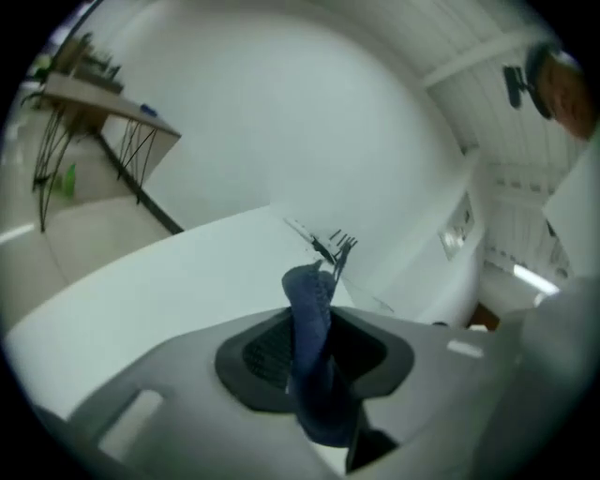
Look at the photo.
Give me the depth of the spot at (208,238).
roughly 24.6 cm

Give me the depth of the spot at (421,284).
roughly 108.5 cm

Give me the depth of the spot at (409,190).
roughly 102.1 cm

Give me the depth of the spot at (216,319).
roughly 14.0 cm

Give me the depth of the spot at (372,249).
roughly 115.8 cm

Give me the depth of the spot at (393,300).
roughly 109.8 cm

